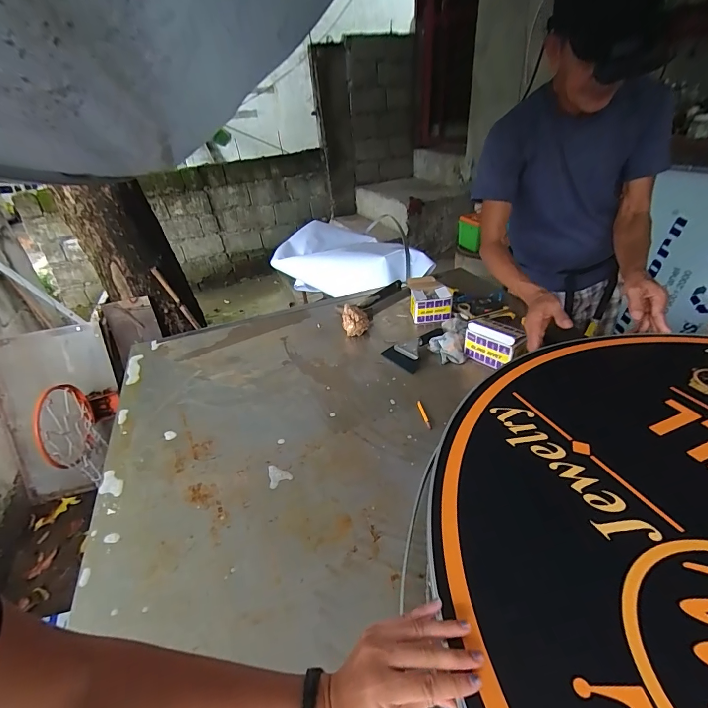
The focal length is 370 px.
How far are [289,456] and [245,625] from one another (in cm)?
29.8

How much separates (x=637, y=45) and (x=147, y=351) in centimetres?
135.4

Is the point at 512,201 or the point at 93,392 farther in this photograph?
the point at 93,392

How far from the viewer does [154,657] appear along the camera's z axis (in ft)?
1.09

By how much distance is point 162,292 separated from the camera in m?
1.82

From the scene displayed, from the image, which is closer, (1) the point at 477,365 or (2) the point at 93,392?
(1) the point at 477,365

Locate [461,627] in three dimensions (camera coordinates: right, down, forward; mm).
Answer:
(98, 251, 341)

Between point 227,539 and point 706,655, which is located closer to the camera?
point 706,655

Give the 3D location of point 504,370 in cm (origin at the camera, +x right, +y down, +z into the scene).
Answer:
(27.3, 3.0, 67.3)

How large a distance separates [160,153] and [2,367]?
4.196 feet

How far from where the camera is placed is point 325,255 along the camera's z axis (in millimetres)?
1817

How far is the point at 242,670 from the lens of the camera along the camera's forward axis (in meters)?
0.34

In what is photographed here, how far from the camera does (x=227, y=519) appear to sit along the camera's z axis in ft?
2.11

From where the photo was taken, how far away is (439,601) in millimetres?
361

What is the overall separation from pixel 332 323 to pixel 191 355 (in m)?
0.44

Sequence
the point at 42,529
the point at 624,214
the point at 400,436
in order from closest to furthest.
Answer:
the point at 400,436
the point at 624,214
the point at 42,529

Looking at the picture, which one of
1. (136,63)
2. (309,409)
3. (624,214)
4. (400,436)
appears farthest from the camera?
(624,214)

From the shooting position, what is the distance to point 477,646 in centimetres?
33.4

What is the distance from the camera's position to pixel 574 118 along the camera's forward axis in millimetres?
890

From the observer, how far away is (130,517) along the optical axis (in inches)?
26.07

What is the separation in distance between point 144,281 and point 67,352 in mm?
459

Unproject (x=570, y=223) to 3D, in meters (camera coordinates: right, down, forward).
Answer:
(0.593, -0.358, 1.020)

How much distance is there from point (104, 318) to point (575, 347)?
192.3 centimetres
